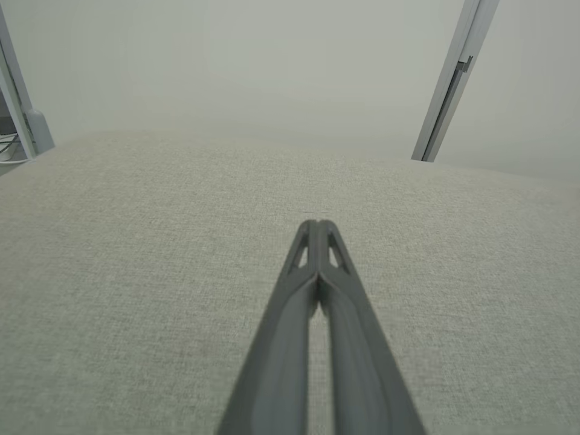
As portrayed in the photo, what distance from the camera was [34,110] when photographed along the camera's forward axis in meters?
0.79

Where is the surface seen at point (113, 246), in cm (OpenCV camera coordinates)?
(-13.9, 2.3, 24.8)

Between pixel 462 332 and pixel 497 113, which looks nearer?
pixel 462 332

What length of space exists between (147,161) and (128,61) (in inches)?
18.57

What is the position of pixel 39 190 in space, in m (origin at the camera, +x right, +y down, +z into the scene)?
(-0.248, -0.028, 0.313)

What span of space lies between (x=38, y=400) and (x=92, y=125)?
80.6 cm

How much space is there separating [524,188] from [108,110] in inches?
35.58

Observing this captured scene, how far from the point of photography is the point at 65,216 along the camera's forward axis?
276mm

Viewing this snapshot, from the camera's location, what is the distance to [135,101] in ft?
2.45

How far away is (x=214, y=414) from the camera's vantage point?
0.529 feet

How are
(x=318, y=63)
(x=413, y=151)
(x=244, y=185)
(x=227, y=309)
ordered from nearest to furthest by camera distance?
(x=227, y=309)
(x=244, y=185)
(x=318, y=63)
(x=413, y=151)

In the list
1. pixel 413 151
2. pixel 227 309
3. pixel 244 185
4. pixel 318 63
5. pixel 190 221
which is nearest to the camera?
pixel 227 309

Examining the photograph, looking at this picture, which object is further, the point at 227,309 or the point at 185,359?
the point at 227,309

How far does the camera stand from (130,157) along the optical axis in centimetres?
37.8

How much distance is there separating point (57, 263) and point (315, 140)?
0.60m

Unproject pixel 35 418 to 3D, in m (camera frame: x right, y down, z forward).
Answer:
(-0.128, 0.101, 0.157)

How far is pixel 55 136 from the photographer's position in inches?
32.68

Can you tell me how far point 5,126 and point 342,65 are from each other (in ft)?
4.14

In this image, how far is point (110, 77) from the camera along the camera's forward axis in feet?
2.35

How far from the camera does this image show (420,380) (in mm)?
175

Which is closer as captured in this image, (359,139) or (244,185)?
(244,185)

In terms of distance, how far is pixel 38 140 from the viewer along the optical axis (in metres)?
0.85

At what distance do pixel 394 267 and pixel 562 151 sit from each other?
0.79 meters
